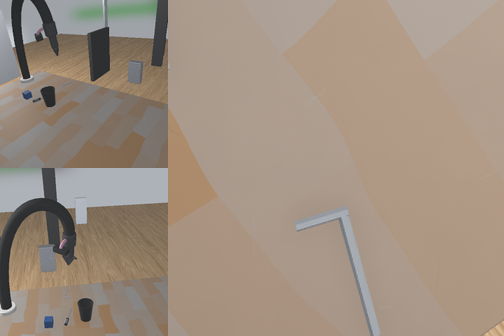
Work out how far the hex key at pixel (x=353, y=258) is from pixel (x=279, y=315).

approx 4.9cm

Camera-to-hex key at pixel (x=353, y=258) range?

31.5cm or so.

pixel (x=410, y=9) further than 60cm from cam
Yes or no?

No

